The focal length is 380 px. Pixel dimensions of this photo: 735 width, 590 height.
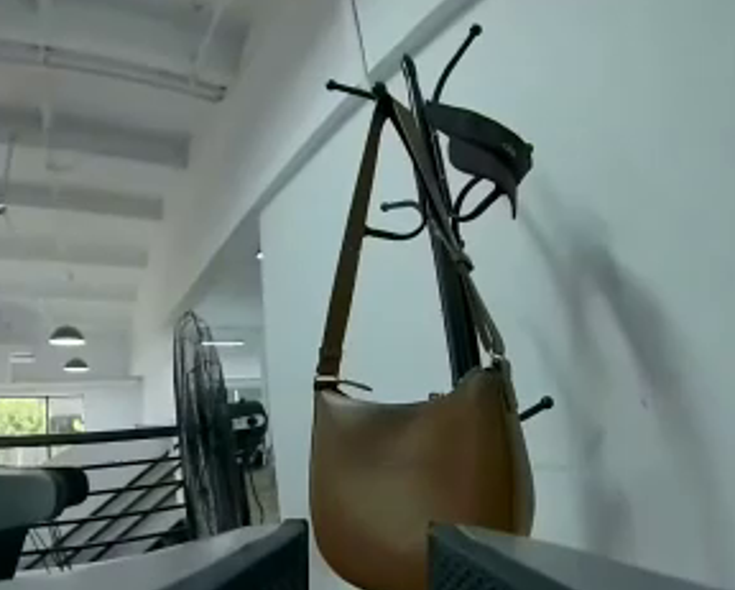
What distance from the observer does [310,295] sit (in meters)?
1.584

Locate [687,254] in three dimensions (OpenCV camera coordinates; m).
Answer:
(0.548, -0.080, 0.556)

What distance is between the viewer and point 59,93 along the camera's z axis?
2.401m

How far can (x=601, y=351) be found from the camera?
662 mm

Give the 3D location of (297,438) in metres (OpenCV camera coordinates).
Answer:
(-0.308, 0.626, 1.595)

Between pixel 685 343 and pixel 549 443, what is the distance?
326 mm

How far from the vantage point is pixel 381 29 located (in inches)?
48.43

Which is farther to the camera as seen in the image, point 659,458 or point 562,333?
point 562,333

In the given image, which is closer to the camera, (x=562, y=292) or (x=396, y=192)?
(x=562, y=292)

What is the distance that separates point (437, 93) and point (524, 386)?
61.7cm

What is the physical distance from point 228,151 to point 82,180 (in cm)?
226.2

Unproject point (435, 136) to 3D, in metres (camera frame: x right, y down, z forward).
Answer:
(0.122, -0.287, 0.673)

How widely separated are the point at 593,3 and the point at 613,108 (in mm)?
285

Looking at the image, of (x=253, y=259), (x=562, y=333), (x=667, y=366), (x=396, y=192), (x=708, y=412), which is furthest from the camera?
(x=253, y=259)

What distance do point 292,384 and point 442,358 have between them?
0.905 metres

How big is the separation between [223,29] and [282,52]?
0.791 m

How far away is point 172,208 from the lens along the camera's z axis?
3.853 metres

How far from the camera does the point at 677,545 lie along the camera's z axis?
47.9 cm

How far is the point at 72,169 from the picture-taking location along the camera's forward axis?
3.201 meters

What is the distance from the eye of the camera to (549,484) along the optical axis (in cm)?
69.8

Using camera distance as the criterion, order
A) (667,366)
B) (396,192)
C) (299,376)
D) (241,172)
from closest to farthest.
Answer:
(667,366)
(396,192)
(299,376)
(241,172)

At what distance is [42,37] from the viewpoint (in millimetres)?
1724

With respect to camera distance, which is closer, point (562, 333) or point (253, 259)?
point (562, 333)
